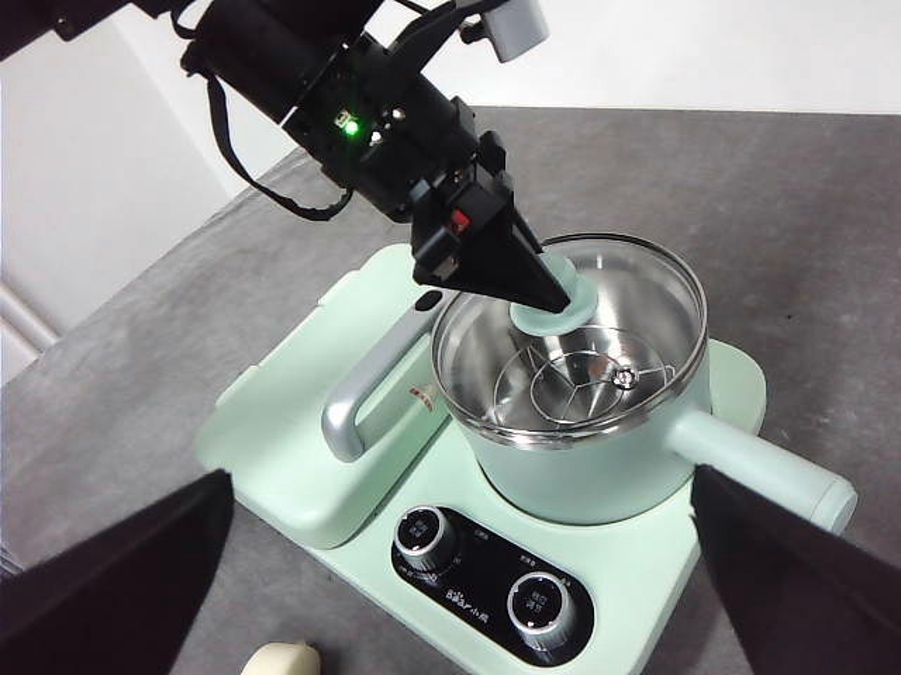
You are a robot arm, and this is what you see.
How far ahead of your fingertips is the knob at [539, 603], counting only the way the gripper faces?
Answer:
Only counting the approach direction, the knob at [539, 603] is forward of the fingertip plane by 15 centimeters.
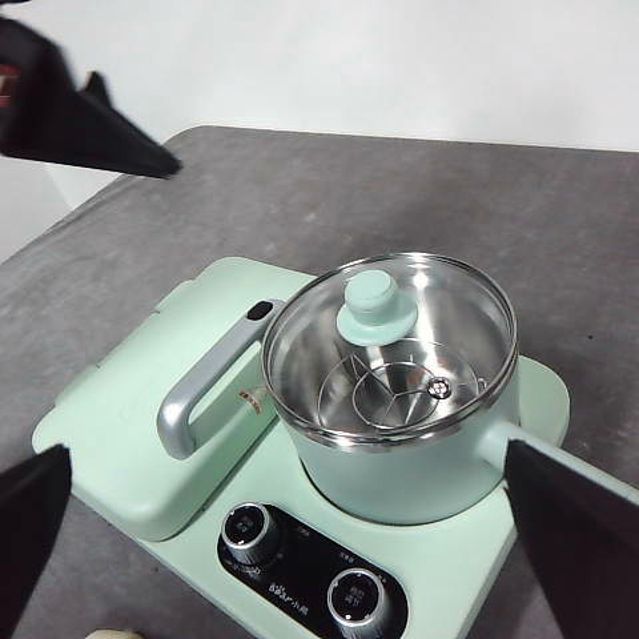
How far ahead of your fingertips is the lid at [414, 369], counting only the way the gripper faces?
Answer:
Only counting the approach direction, the lid at [414, 369] is forward of the fingertip plane by 24 centimeters.
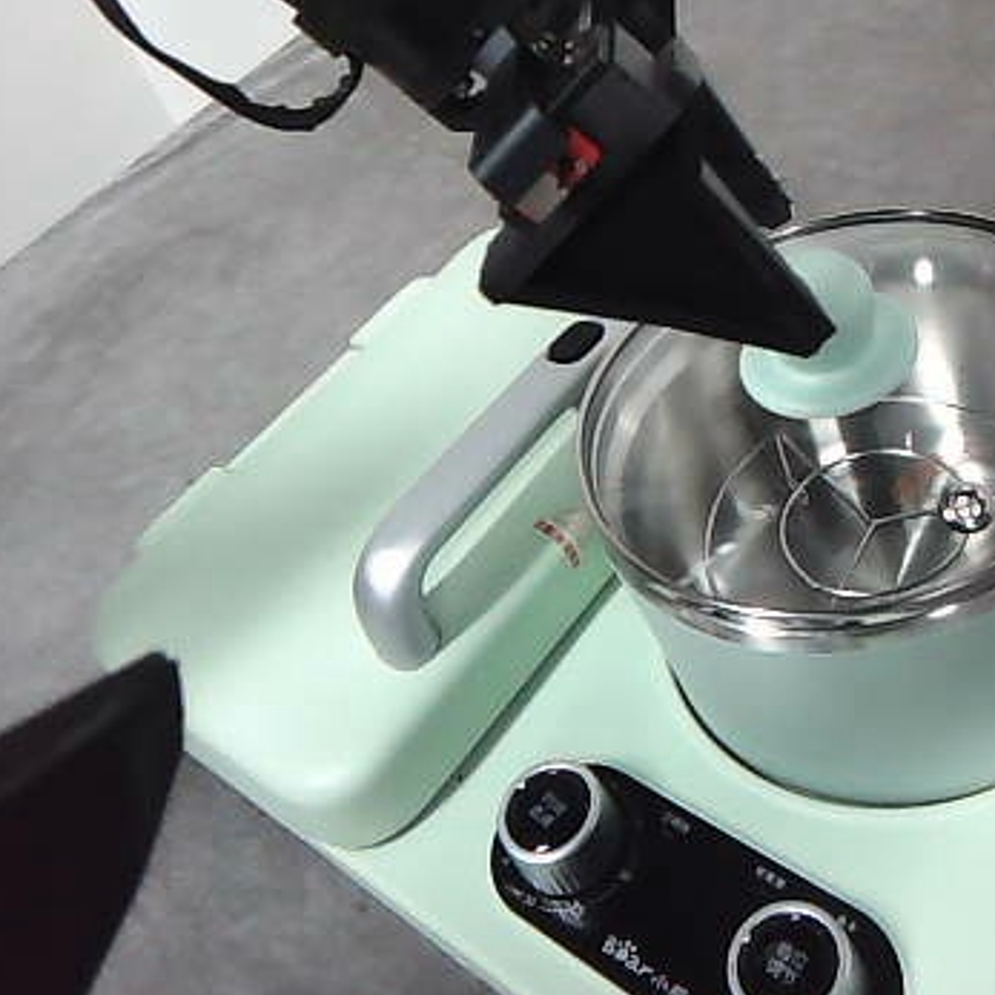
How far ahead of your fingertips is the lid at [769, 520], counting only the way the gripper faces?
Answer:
Only counting the approach direction, the lid at [769, 520] is forward of the fingertip plane by 23 centimeters.
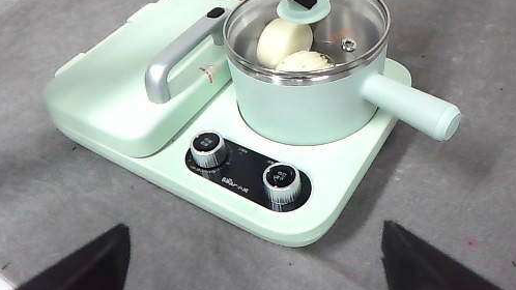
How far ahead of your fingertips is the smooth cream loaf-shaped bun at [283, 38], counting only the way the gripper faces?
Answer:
Only counting the approach direction, the smooth cream loaf-shaped bun at [283, 38] is forward of the fingertip plane by 36 centimeters.
